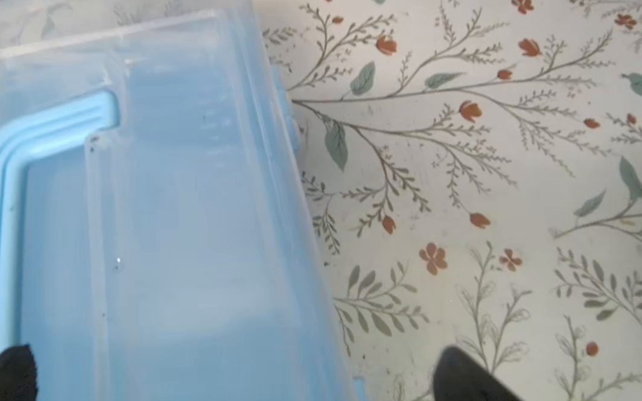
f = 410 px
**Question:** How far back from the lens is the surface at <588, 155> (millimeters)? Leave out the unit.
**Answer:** 314

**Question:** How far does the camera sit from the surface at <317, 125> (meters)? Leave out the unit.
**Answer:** 0.290

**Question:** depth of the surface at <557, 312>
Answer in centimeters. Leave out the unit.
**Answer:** 28.0

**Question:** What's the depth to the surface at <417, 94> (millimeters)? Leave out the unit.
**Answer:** 310

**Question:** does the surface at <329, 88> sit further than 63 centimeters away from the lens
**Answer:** no

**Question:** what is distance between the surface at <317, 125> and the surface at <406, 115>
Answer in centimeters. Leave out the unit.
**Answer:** 6.5

